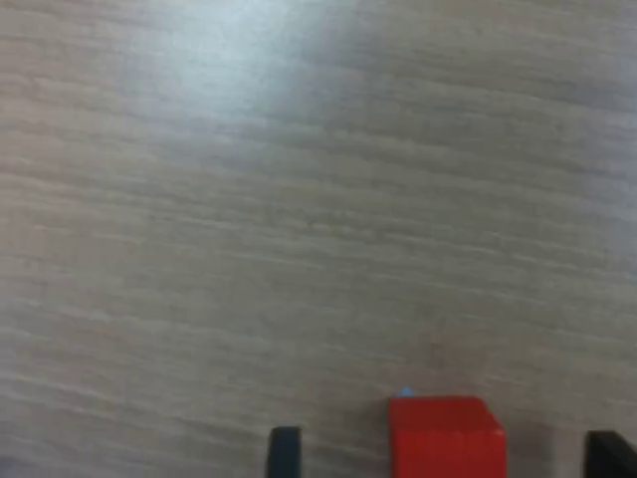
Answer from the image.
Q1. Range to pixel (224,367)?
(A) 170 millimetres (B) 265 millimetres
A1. A

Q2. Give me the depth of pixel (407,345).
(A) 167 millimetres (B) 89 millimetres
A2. A

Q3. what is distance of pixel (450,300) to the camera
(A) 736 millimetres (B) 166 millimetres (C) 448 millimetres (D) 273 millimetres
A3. B

